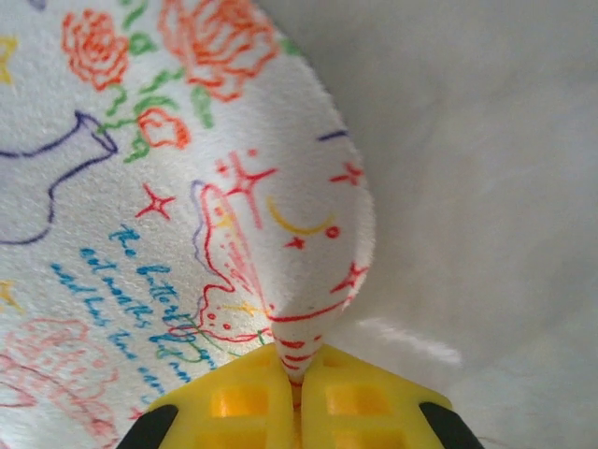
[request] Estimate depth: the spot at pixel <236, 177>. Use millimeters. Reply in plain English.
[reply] Relative to the camera, the spot at pixel <236, 177> sits at a depth of 73 mm.
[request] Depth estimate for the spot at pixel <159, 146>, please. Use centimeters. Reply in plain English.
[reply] The estimated depth of the spot at pixel <159, 146> from the camera is 7.6 cm.
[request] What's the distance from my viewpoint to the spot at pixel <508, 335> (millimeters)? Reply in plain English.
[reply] Seen from the camera, the spot at pixel <508, 335> lies at a depth of 98 mm.
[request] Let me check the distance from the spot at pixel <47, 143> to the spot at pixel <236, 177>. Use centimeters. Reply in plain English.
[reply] The actual distance between the spot at pixel <47, 143> and the spot at pixel <236, 177> is close to 4.4 cm.
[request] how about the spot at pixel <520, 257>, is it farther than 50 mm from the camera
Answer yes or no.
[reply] yes
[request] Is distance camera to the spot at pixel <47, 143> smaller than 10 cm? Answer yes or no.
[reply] yes
